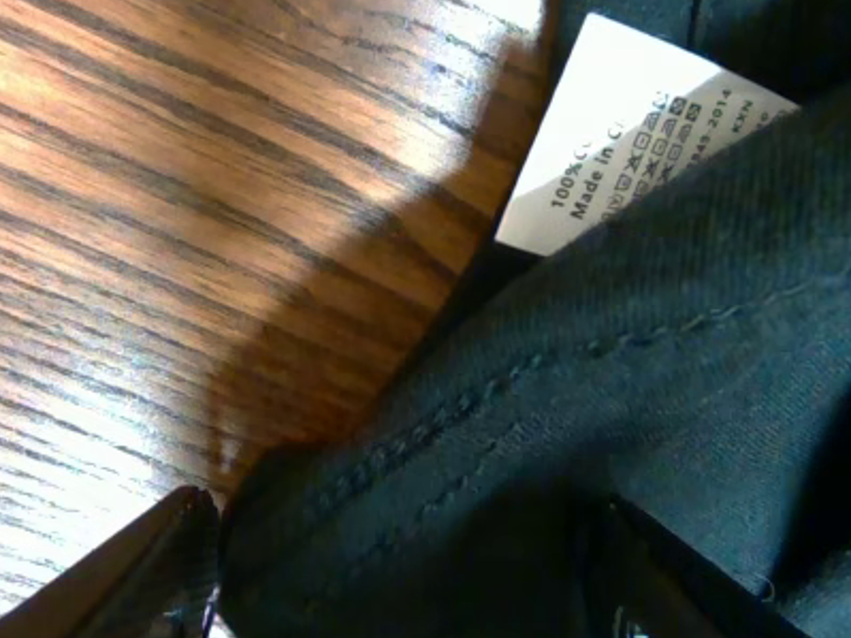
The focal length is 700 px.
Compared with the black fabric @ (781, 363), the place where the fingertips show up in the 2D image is lower.
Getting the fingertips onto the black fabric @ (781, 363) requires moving 5.2 cm to the right, 2.1 cm up and 0.8 cm forward.
